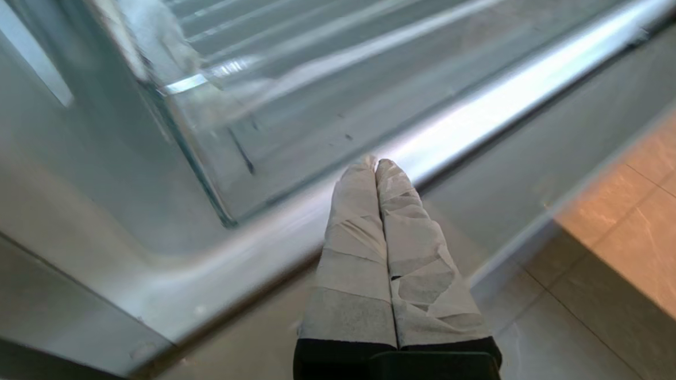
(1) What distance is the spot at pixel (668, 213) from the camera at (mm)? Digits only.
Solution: 1164
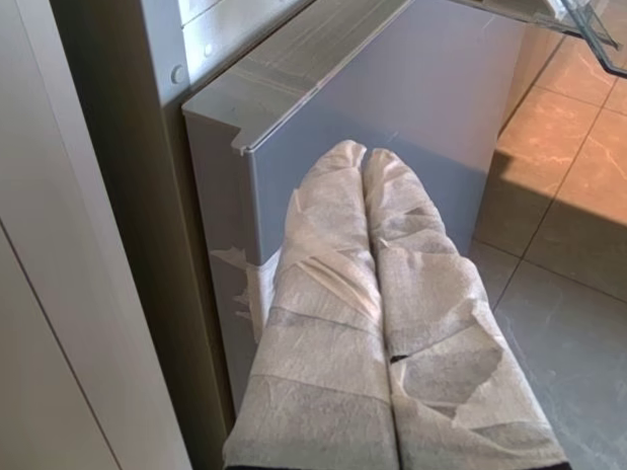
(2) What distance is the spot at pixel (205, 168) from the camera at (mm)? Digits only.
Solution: 395
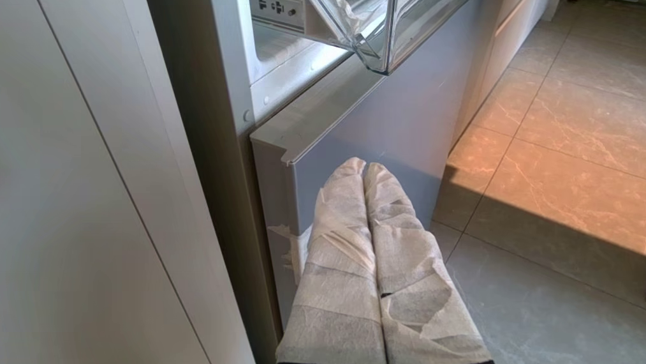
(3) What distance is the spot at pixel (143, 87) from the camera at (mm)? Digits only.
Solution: 302
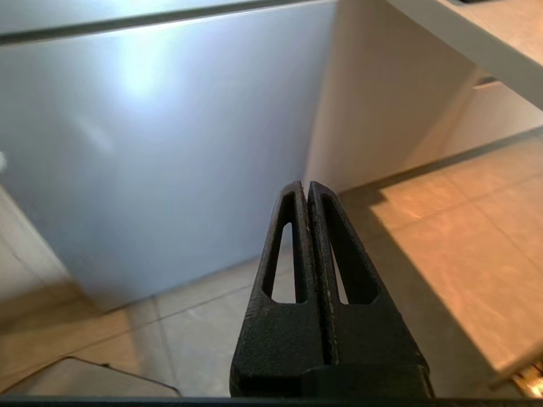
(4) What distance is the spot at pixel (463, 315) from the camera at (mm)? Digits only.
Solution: 1097
